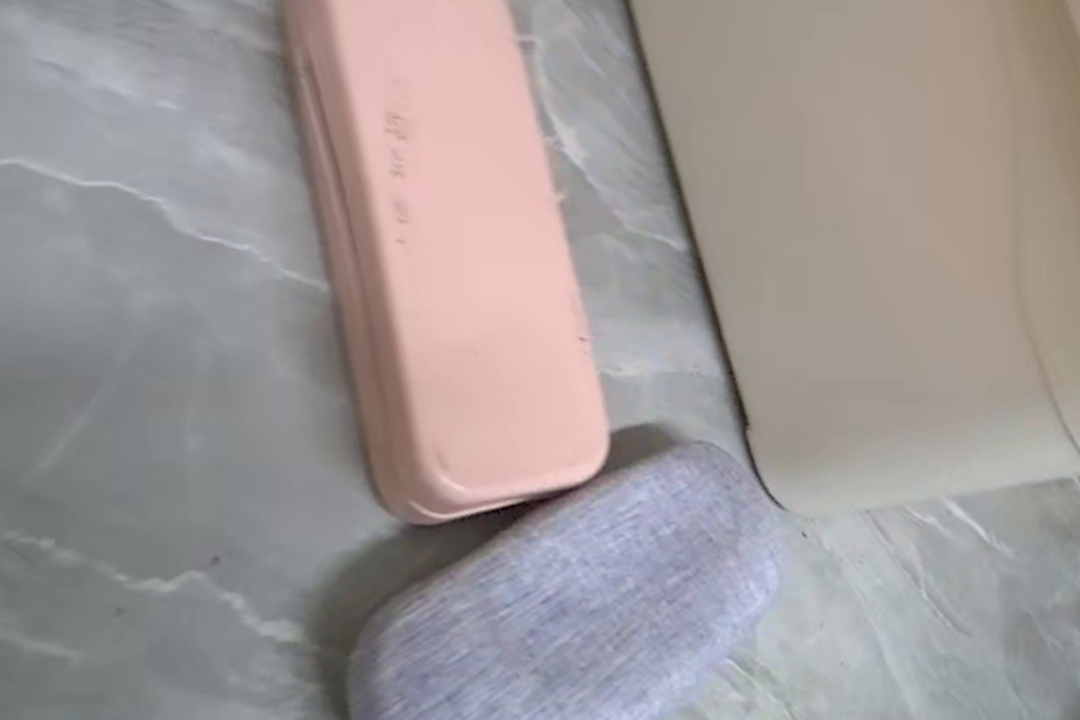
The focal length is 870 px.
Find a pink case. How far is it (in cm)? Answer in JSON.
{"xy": [464, 324], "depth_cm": 23.5}
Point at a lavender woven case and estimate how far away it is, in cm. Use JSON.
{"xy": [567, 635], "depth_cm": 22.8}
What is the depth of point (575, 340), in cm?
26.3
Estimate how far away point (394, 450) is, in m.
0.222
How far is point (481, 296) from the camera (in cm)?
24.1
